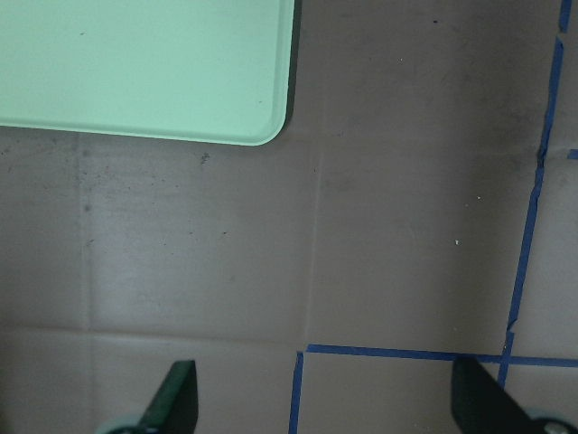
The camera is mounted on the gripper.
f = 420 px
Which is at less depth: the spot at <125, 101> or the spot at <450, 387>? spot at <125, 101>
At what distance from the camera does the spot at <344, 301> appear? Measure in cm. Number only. 46.9
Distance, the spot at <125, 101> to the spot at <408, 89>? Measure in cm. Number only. 28.8
